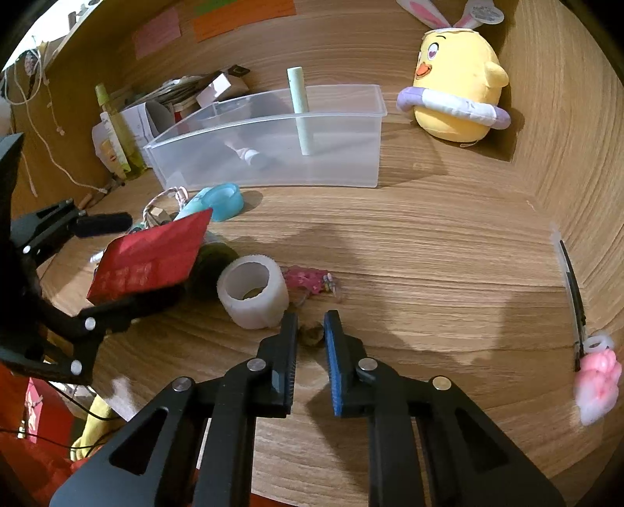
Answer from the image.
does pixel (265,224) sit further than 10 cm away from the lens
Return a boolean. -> true
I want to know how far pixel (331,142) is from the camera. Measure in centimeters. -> Its depth is about 18.2 cm.
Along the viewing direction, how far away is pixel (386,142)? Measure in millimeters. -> That's 278 mm.
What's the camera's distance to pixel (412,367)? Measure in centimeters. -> Estimated at 10.6 cm.
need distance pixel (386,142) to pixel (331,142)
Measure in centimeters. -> roughly 13.9 cm
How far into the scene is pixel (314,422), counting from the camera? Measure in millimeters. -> About 96 mm.
